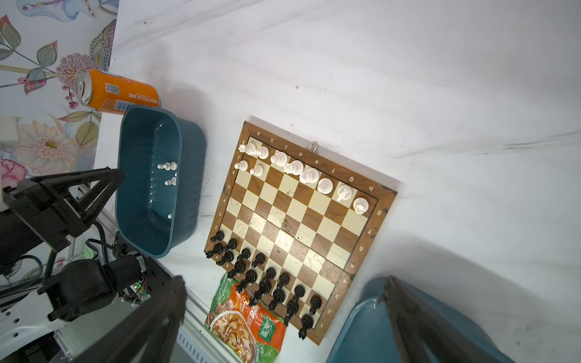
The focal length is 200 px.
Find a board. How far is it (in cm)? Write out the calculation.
Location: (285, 221)
Opposite edges: (219, 200), (358, 268)
Span in the image = sqrt((358 - 219)**2 + (268 - 200)**2) = 155 px
Physical span ~ 23.9 cm
Depth = focal length * physical span / span in the image = 200 * 23.9 / 155 = 30.8 cm
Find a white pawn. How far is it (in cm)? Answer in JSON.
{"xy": [241, 165], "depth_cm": 32.4}
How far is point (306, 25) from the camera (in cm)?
29.4
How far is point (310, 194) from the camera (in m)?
0.29
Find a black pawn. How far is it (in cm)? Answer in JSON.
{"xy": [315, 300], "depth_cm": 29.0}
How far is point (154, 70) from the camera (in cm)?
43.0
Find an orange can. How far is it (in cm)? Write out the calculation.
Location: (106, 91)
Opposite edges: (111, 112), (121, 77)
Span in the image = sqrt((121 - 111)**2 + (112 - 77)**2) = 36 px
Physical span ~ 6.2 cm
Depth = focal length * physical span / span in the image = 200 * 6.2 / 36 = 34.4 cm
